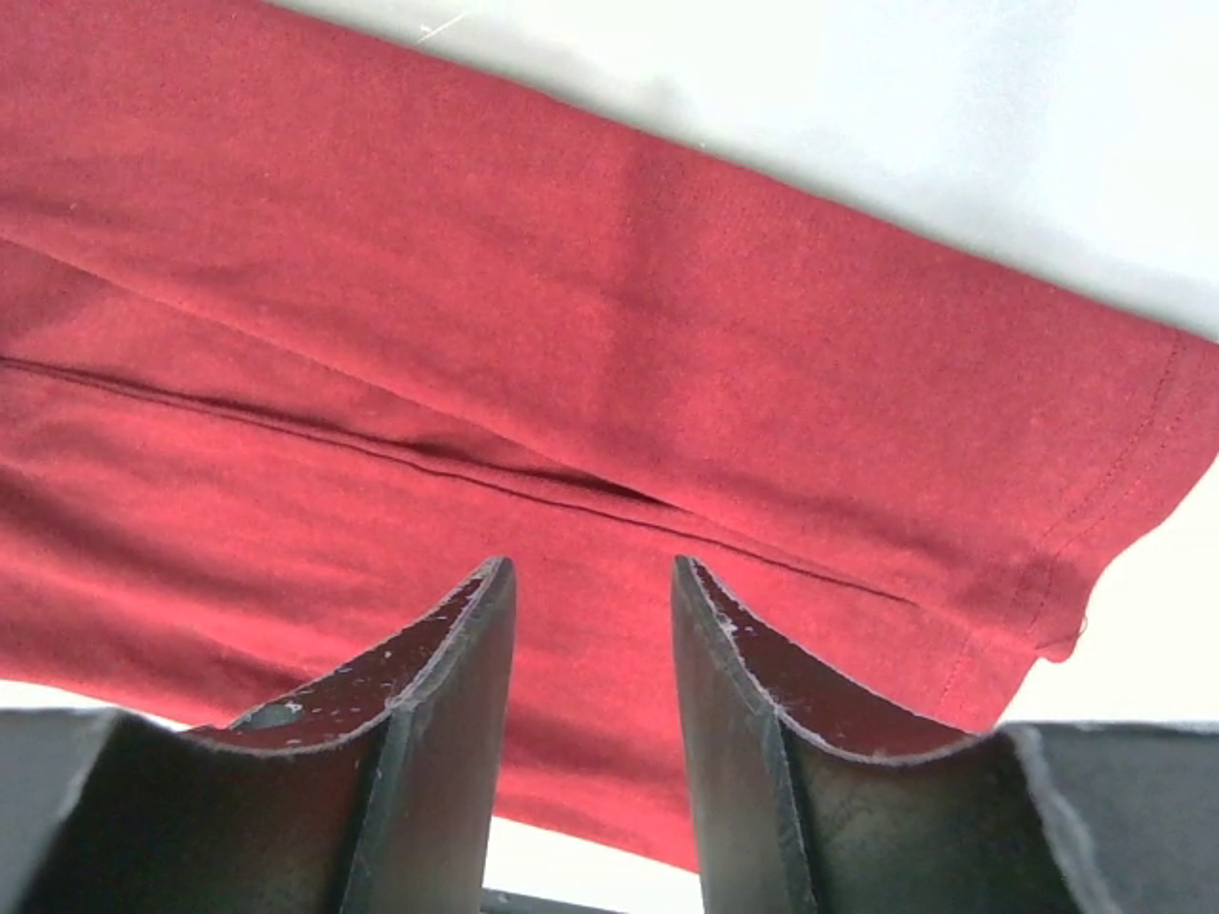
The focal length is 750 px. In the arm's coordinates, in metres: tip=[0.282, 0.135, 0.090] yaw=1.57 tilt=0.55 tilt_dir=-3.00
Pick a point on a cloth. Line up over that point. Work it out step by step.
Cloth: pixel (366, 318)
Spot straight below the gripper: (615, 452)
Offset right in the image: about -0.070 m
Offset up in the image: about 0.037 m
Image right, in the arm's axes = (cos(yaw), sin(yaw)) = (cos(1.57), sin(1.57)) = (0.001, 1.000)
Image up, in the arm's axes = (-sin(yaw), cos(yaw)) = (-1.000, 0.001)
Move = offset right * image right + offset up * image up = -0.070 * (0.001, 1.000) + 0.037 * (-1.000, 0.001) = (-0.037, -0.070) m
Goal = tip + move = (0.282, 0.135) + (-0.037, -0.070) = (0.245, 0.065) m
Length of the move = sqrt((-0.037)^2 + (-0.070)^2) = 0.079 m
Lined up before moving (within 0.02 m)? 0.079 >= 0.02, so no
